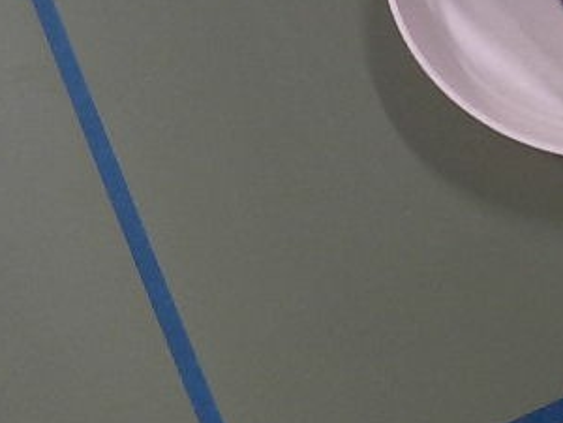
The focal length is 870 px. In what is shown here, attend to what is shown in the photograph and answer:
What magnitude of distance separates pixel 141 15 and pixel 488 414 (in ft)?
0.820

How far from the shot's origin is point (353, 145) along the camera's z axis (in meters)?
0.402

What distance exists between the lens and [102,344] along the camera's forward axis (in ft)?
1.362

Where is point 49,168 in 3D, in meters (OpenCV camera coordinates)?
(-0.111, -0.021, 0.432)

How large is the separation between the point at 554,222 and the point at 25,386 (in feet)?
0.829

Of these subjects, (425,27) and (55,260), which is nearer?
(425,27)

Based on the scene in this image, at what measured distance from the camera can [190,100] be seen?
423mm

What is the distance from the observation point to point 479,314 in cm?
37.9

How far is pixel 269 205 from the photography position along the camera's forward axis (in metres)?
0.407

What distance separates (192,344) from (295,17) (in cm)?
16.1

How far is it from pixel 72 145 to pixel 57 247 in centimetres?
4.9

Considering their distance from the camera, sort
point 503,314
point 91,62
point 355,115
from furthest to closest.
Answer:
point 91,62
point 355,115
point 503,314

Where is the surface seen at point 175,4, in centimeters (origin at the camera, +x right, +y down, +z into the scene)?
(-5.2, -10.2, 43.2)

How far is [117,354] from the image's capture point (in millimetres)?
413

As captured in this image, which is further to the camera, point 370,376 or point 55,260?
point 55,260

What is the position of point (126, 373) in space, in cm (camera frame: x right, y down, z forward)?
(-7.0, 7.3, 41.1)

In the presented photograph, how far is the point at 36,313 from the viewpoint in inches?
16.69

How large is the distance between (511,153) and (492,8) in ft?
0.222

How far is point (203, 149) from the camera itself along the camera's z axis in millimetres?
418

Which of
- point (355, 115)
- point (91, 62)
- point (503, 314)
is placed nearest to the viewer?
point (503, 314)

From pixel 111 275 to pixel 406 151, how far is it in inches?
5.86

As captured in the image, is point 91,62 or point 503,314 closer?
point 503,314

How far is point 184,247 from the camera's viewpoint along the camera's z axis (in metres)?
0.413
